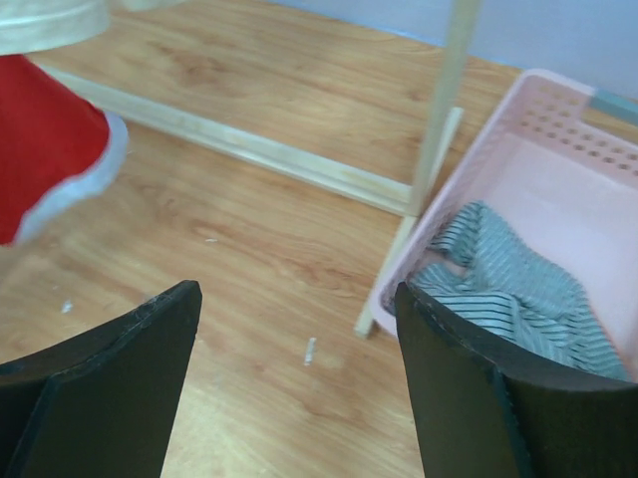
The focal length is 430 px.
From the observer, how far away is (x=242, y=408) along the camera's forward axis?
37.9cm

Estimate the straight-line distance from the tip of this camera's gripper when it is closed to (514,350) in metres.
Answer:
0.077

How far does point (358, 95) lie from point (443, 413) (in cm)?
47.1

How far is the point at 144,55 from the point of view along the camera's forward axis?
1.882ft

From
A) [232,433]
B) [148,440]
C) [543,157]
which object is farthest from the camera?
[543,157]

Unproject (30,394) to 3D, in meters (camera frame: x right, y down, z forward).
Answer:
(-0.042, 0.023, 0.061)

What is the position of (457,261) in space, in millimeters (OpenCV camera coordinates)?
(130, 21, 405)

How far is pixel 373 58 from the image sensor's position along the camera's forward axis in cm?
53.9

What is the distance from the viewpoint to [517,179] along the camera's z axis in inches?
17.71

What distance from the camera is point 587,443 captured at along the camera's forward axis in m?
0.052

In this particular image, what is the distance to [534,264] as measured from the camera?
0.379 metres

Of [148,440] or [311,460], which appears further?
[311,460]

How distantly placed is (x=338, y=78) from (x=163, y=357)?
18.93 inches

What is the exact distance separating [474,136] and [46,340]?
0.494 m

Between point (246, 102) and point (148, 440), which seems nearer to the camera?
point (148, 440)

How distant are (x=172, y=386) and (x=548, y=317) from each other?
319mm

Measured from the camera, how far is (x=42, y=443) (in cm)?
6.4

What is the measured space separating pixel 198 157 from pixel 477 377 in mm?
466

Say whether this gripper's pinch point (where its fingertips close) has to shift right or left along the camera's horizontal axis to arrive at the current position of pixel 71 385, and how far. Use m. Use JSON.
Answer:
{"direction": "left", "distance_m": 0.034}

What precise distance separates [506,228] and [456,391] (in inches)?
13.35

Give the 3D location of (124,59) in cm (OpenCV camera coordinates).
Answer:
(-26.5, -24.5, 57.4)

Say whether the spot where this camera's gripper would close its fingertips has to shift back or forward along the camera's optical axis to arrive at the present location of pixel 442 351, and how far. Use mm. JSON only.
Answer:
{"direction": "back", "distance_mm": 51}

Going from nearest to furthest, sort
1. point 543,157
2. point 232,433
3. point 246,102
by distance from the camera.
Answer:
point 232,433 → point 543,157 → point 246,102

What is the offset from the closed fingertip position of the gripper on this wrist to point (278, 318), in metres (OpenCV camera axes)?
(-0.031, 0.057, 0.261)

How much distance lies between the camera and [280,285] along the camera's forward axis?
424 millimetres

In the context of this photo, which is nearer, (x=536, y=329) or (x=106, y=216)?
(x=536, y=329)

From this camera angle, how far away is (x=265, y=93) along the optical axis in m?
0.529
